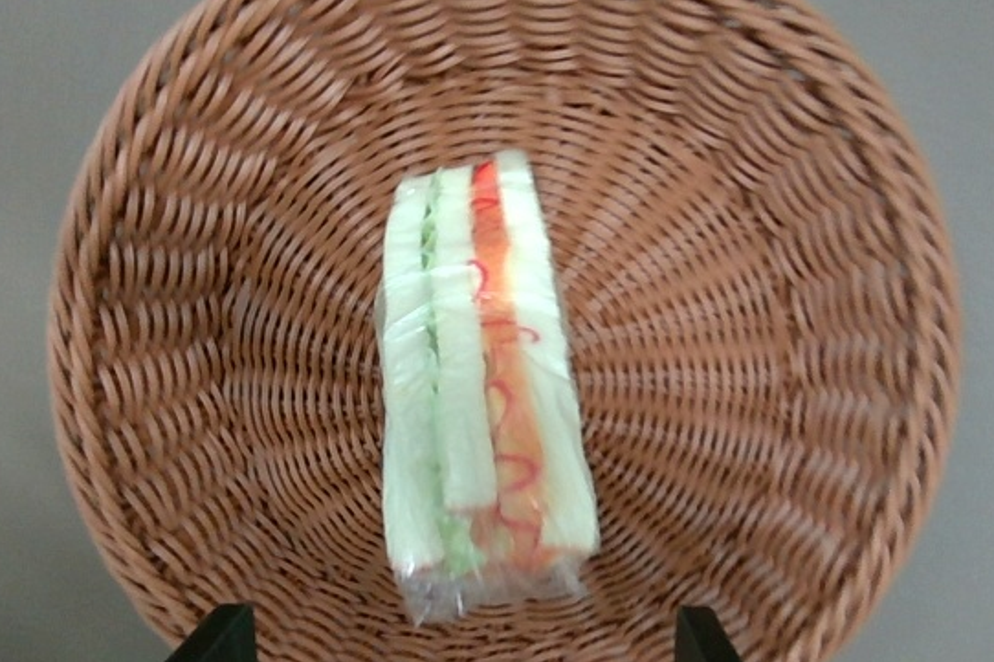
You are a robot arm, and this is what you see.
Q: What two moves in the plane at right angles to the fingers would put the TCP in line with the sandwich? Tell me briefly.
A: Just 0cm to the right and 5cm up.
